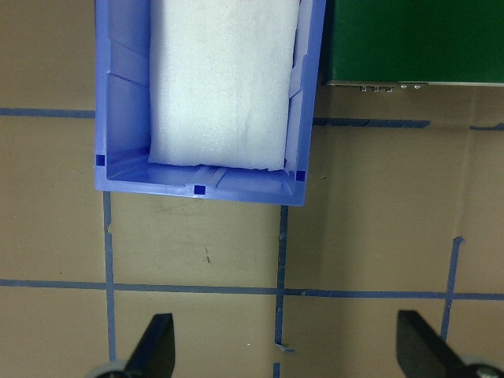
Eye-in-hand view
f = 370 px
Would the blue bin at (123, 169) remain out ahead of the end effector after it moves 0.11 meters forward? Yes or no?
Yes
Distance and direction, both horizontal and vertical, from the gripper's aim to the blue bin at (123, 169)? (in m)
left: 0.152, then up: 0.053
